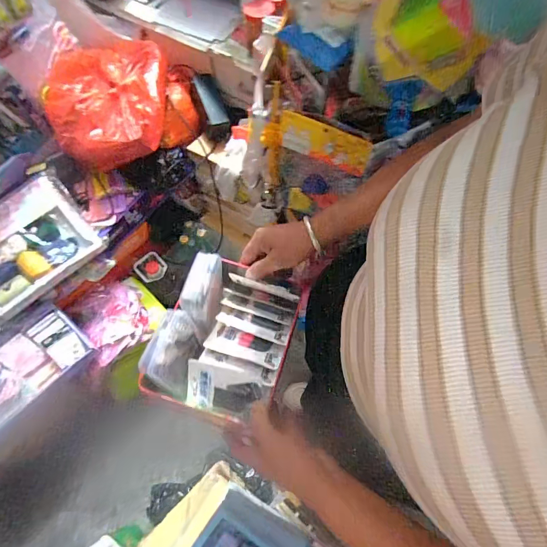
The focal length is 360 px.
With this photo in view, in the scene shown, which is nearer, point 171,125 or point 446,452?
point 446,452

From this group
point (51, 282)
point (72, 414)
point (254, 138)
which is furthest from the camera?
point (72, 414)

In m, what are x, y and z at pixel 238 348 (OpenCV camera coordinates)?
(-0.045, 0.096, 0.463)

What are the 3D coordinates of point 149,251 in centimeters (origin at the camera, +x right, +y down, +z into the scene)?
(-40.2, -7.2, 117.7)

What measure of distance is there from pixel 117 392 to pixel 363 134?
0.953 metres

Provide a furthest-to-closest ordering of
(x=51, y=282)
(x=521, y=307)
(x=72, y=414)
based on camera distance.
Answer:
(x=72, y=414) > (x=51, y=282) > (x=521, y=307)

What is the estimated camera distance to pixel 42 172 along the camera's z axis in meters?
0.958

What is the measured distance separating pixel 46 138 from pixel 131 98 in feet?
0.976

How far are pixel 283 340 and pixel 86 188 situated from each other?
80.6 cm

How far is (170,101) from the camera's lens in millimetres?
979

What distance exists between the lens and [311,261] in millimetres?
465

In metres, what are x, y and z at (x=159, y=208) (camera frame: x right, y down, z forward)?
(-0.352, -0.201, 1.115)

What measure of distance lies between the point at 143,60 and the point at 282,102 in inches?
20.29

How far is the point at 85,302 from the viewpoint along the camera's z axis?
1015 mm

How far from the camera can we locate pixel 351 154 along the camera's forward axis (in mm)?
549

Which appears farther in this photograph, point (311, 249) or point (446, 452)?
point (311, 249)

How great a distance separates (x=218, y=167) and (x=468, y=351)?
3.114 feet

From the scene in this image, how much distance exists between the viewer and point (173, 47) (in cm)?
97.6

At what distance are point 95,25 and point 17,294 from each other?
0.725 meters

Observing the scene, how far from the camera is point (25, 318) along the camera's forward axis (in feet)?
3.005

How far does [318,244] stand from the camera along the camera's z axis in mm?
459

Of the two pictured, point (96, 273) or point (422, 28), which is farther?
point (96, 273)

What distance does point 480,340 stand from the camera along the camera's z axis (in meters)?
0.187
